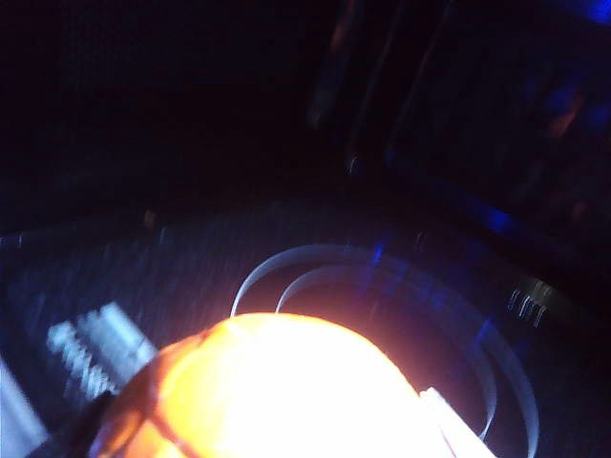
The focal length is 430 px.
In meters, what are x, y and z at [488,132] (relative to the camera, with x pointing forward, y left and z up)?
(0.321, -0.131, 0.070)

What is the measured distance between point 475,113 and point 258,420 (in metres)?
0.308

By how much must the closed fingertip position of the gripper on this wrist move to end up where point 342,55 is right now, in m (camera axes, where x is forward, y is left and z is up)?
(0.243, -0.033, 0.171)

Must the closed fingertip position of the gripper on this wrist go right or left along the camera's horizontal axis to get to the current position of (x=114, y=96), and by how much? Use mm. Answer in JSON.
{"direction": "left", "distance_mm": 97}

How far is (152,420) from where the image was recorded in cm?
7.2

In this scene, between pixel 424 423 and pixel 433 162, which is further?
pixel 433 162

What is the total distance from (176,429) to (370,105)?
0.325 m

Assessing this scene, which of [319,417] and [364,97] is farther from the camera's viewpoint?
[364,97]

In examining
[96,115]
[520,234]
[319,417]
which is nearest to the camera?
[319,417]

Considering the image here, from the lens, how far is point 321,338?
0.290 feet

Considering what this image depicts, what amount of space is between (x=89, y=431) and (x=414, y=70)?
33.0 centimetres

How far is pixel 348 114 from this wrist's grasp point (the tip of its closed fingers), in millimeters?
302

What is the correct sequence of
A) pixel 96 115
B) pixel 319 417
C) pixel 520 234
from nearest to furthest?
pixel 319 417, pixel 96 115, pixel 520 234

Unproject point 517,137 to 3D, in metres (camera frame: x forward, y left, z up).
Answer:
(0.309, -0.147, 0.064)

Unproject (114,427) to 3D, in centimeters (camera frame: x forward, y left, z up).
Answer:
(7.4, 3.4, -3.4)

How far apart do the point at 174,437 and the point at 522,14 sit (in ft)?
1.067

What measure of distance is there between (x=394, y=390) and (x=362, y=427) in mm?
13

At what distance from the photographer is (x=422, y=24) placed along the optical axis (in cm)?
32.5

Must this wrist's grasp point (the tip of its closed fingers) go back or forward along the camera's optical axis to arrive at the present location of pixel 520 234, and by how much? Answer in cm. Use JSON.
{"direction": "forward", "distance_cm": 22.5}

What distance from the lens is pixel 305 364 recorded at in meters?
0.081

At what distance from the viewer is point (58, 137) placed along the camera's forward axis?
22.2cm

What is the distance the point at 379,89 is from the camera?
35.0 cm

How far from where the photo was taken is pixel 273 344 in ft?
0.275

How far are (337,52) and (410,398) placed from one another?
30.3cm

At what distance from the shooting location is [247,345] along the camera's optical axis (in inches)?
3.27

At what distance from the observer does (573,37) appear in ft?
0.901

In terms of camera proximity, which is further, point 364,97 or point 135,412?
point 364,97
